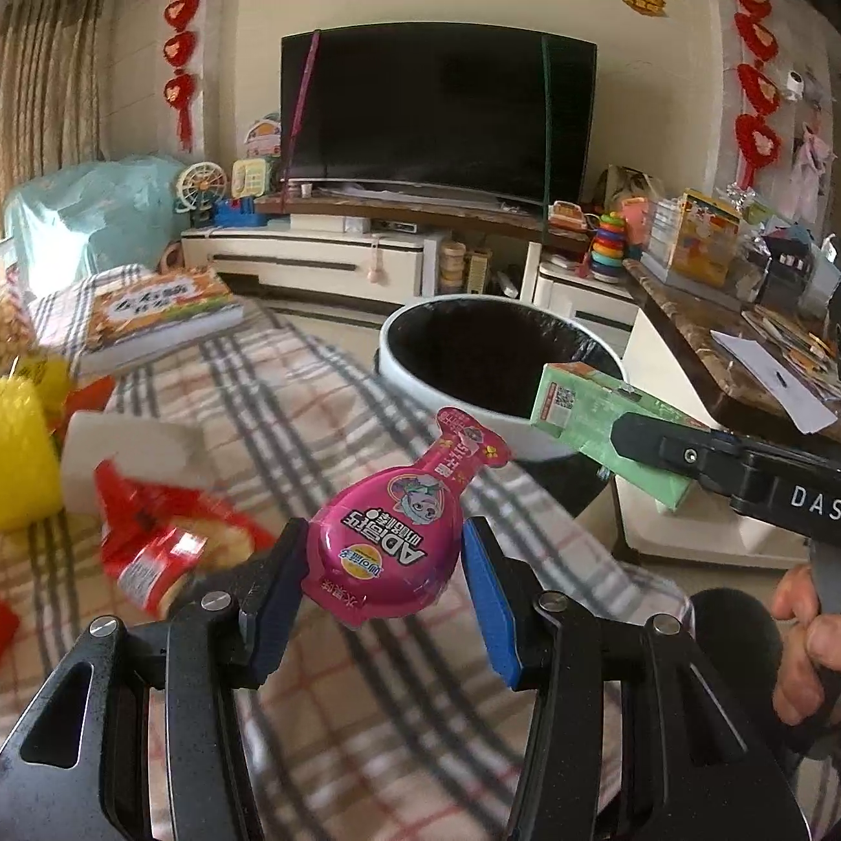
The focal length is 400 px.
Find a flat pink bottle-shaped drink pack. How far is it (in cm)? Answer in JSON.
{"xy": [397, 524], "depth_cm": 11.1}
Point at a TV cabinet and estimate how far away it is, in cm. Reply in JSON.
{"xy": [339, 253], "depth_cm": 138.0}
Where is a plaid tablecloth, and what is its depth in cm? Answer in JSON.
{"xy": [287, 402], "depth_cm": 25.2}
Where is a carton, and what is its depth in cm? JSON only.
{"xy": [591, 415], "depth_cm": 15.2}
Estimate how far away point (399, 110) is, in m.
1.129
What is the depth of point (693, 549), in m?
0.593
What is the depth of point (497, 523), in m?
0.190
